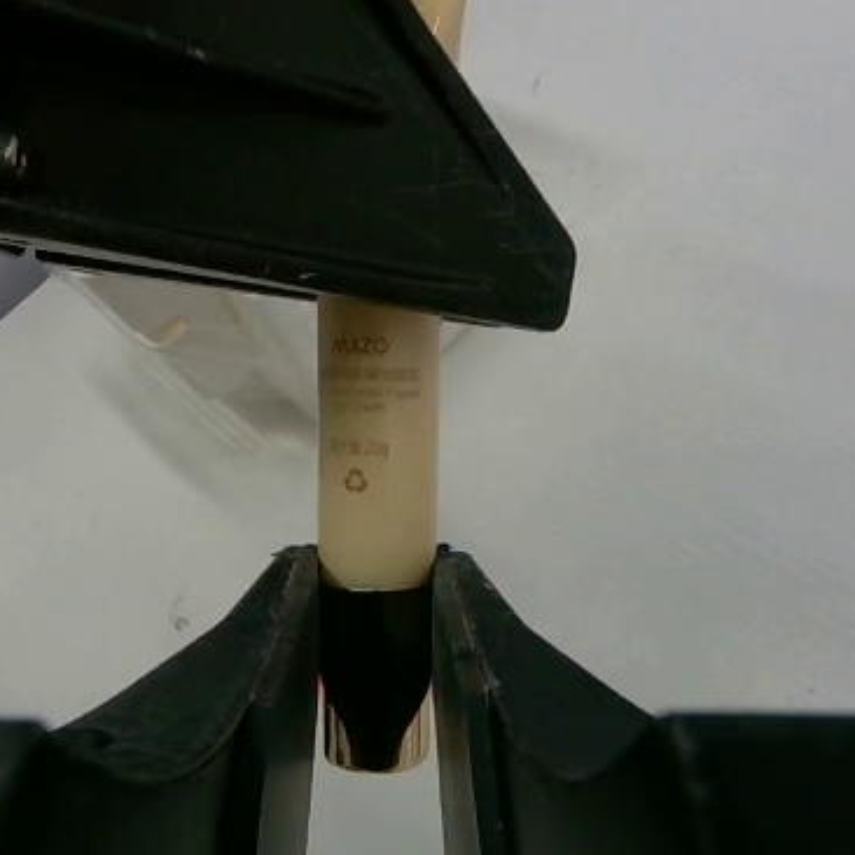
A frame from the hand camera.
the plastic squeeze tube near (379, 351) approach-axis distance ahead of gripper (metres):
0.015
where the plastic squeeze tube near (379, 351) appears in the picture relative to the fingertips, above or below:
above
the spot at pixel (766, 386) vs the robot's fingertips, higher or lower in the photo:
higher
